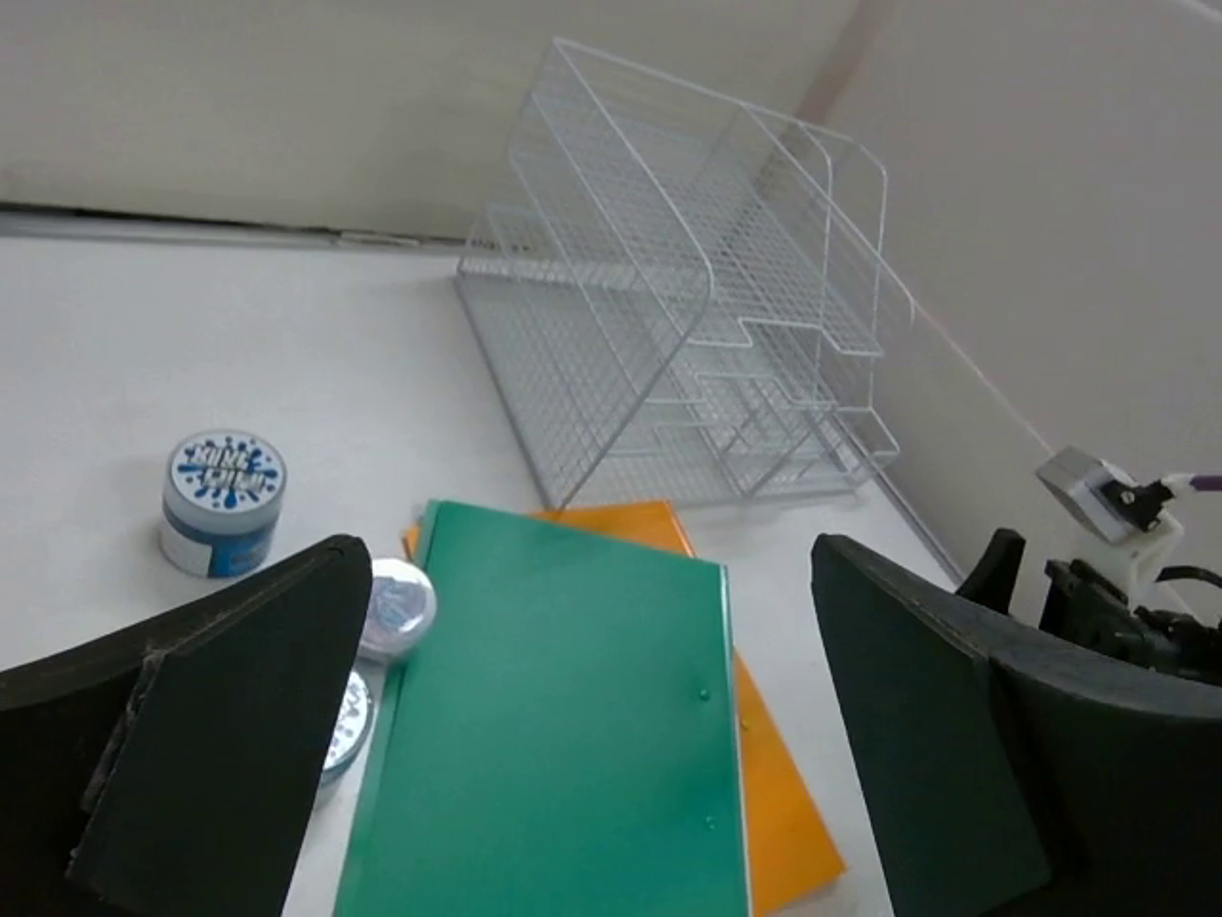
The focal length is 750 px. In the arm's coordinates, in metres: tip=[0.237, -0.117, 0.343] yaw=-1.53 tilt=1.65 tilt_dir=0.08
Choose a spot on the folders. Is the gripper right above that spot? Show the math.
Folders: at (583, 631)
Going straight down, the gripper lands: below the image
Error right in the image ≈ 0.137 m
Error up in the image ≈ 0.197 m
Image right, in the arm's axes = (cos(yaw), sin(yaw)) = (cos(-1.53), sin(-1.53)) = (0.041, -0.999)
Image up, in the arm's axes = (-sin(yaw), cos(yaw)) = (0.999, 0.041)
Move = error right * image right + error up * image up = 0.137 * (0.041, -0.999) + 0.197 * (0.999, 0.041) = (0.202, -0.129) m
Target = tip + move = (0.237, -0.117) + (0.202, -0.129) = (0.439, -0.246) m
Distance to move = sqrt(0.202^2 + (-0.129)^2) = 0.240 m
Lined up (within 0.02 m)? 0.240 >= 0.02, so no
